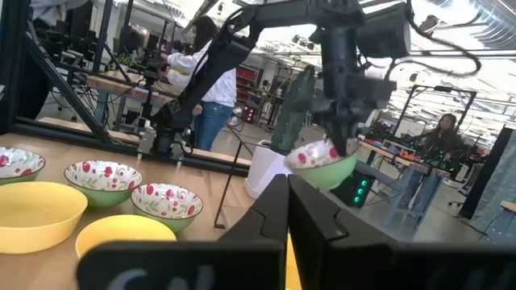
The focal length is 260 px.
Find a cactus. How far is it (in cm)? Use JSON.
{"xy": [291, 118], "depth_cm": 63.5}
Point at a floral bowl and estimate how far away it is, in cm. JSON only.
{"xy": [22, 164], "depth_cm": 43.4}
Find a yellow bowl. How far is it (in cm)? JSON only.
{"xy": [42, 205], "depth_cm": 39.5}
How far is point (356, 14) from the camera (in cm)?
40.7
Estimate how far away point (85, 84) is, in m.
1.577
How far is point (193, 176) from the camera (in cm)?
69.9
